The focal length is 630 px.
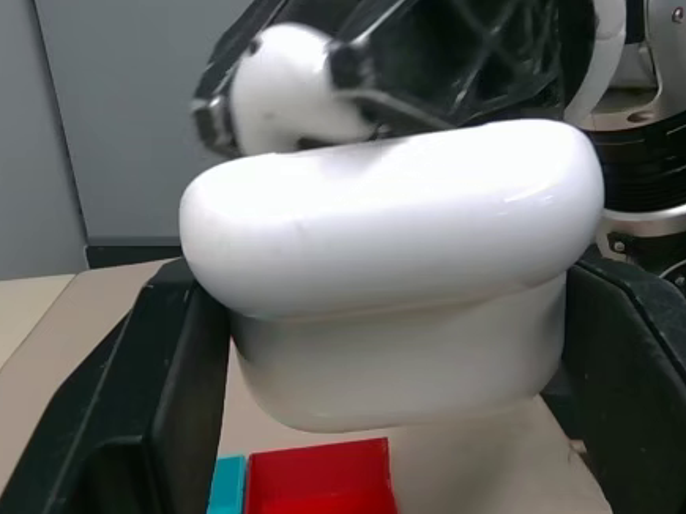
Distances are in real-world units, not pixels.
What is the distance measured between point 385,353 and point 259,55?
43mm

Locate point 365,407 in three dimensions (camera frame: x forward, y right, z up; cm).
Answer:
(9.1, 0.3, -2.2)

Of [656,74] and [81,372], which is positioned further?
[656,74]

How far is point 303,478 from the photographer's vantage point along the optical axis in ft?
1.03

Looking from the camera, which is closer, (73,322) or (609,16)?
(609,16)

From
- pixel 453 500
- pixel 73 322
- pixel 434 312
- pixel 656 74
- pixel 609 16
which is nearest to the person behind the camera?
pixel 434 312

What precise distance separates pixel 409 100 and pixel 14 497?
5.9cm

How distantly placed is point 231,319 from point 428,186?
0.119ft

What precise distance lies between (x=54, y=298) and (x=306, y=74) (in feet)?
1.98

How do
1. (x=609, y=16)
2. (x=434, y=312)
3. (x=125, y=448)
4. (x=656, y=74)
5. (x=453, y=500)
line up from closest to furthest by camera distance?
(x=125, y=448) → (x=434, y=312) → (x=609, y=16) → (x=656, y=74) → (x=453, y=500)

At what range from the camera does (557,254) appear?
73 mm

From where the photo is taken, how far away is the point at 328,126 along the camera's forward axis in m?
0.07

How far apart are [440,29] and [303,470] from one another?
27.6 centimetres

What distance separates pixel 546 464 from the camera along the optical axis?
13.03 inches

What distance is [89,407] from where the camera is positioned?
64mm

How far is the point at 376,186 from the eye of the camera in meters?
0.07

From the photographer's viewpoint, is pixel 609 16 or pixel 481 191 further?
pixel 609 16

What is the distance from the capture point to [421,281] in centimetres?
7.3

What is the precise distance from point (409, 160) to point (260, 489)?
27.6 cm

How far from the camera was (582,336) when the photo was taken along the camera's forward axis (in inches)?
3.39

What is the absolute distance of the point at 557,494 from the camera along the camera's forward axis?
31.0 centimetres

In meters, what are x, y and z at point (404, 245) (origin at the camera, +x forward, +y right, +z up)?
(0.070, 0.007, 0.001)

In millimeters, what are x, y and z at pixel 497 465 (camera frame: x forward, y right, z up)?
(332, 81, -110)
